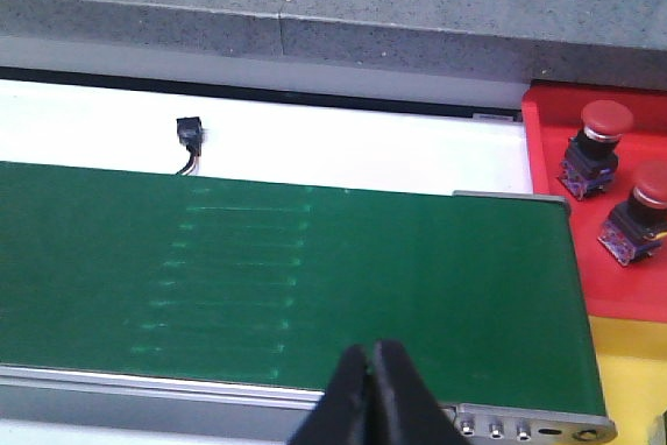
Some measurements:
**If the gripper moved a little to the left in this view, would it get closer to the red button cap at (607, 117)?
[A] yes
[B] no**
[B]

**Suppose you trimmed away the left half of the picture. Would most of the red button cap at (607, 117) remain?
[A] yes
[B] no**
[A]

